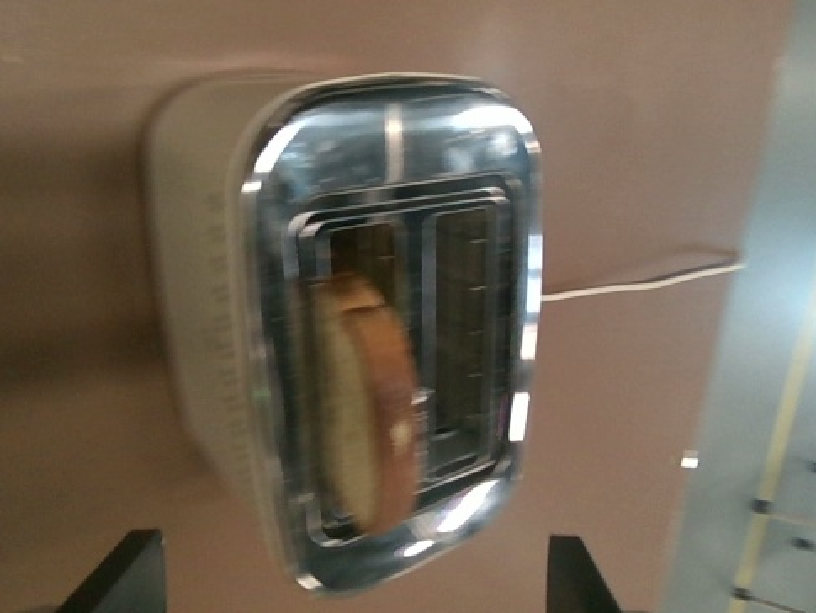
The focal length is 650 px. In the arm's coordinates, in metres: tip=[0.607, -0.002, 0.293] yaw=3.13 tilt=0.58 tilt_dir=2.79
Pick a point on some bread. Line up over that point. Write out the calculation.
Bread: at (365, 396)
Where the gripper would land: (133, 290)
Offset right in the picture: about 0.044 m
Offset up in the picture: about 0.002 m
Picture right, in the arm's axes = (cos(yaw), sin(yaw)) = (cos(3.13), sin(3.13)) = (-1.000, 0.012)
Picture up, in the arm's axes = (-sin(yaw), cos(yaw)) = (-0.012, -1.000)
Move = offset right * picture right + offset up * picture up = 0.044 * (-1.000, 0.012) + 0.002 * (-0.012, -1.000) = (-0.044, -0.001) m
Goal = tip + move = (0.607, -0.002) + (-0.044, -0.001) = (0.563, -0.003) m
Distance to move = sqrt((-0.044)^2 + (-0.001)^2) = 0.044 m
Lined up to begin with (within 0.02 m)? 0.044 >= 0.02, so no
